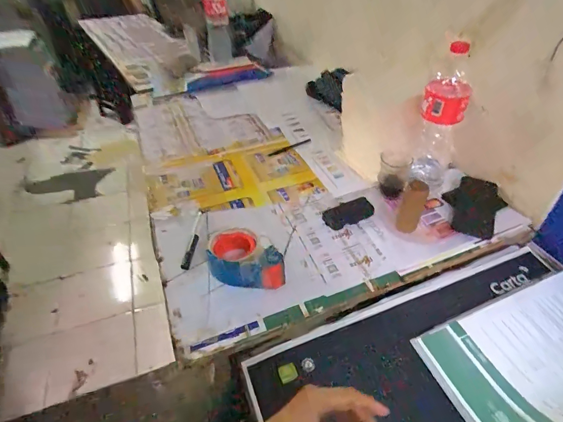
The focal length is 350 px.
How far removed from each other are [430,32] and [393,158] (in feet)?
2.13

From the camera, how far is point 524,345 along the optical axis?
53.0cm

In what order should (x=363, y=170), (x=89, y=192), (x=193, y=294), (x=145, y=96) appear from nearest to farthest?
(x=193, y=294) → (x=363, y=170) → (x=145, y=96) → (x=89, y=192)

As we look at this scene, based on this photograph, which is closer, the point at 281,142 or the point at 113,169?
the point at 281,142

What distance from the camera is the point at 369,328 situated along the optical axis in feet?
1.88

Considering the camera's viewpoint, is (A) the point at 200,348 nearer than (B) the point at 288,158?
Yes

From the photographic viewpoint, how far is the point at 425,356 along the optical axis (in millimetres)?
523

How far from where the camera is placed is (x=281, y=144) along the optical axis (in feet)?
3.19

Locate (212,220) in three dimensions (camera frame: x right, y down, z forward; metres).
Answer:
(-0.147, 0.020, 0.763)

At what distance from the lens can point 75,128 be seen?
2.56m

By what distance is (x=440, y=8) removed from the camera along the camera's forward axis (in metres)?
1.08

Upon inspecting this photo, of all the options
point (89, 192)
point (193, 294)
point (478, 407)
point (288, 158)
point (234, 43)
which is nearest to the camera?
point (478, 407)

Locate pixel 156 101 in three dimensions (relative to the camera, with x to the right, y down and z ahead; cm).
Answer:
(-43.7, -38.8, 126.7)

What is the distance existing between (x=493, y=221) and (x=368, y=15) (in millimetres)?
726

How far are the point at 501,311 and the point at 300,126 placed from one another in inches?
35.86

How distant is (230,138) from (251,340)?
2.462ft

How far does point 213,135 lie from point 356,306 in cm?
75.2

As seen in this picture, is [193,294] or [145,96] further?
[145,96]

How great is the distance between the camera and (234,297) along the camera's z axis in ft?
1.93

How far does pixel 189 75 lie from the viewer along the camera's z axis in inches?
56.61

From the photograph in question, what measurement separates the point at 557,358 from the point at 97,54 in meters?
2.06

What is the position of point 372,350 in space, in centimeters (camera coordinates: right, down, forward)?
(14.6, 22.1, 54.4)

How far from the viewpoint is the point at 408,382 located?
1.655 feet
